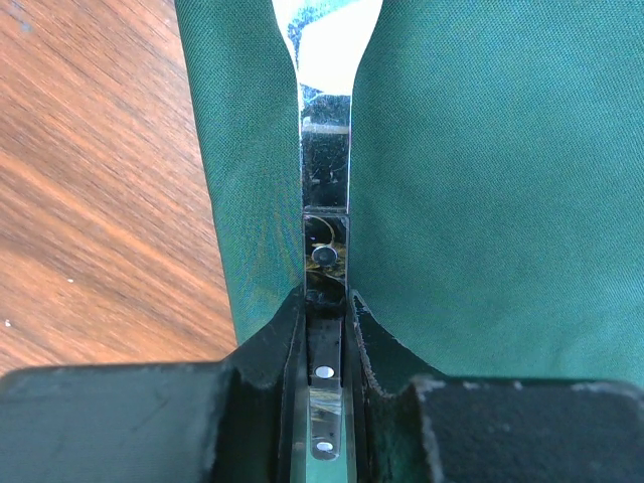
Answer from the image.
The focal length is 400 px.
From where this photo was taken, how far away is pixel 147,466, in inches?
1.2 in
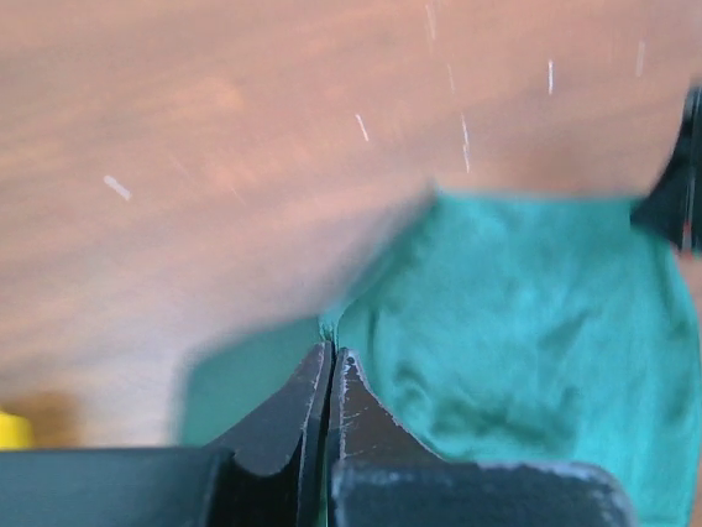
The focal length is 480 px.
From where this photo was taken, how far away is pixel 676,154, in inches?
11.6 in
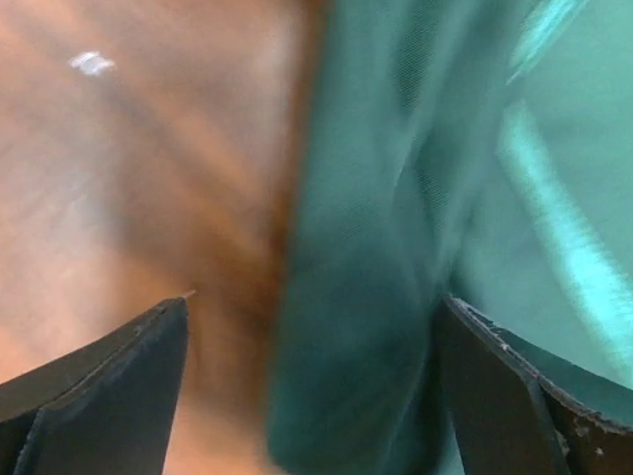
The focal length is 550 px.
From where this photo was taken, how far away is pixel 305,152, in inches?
6.0 in
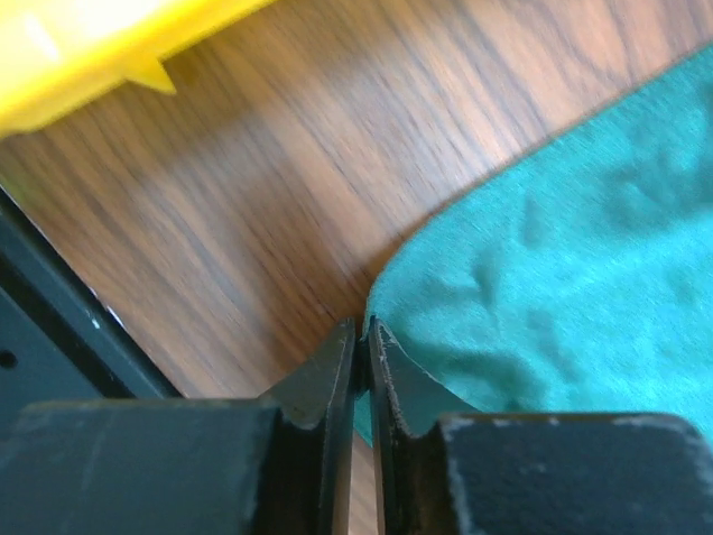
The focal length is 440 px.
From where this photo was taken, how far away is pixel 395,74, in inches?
5.2 in
